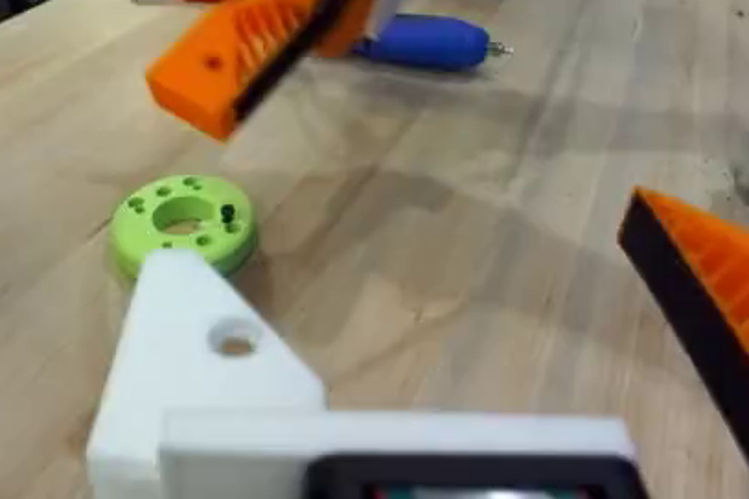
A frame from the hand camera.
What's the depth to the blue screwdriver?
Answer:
594 mm
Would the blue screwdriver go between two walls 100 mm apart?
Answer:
yep
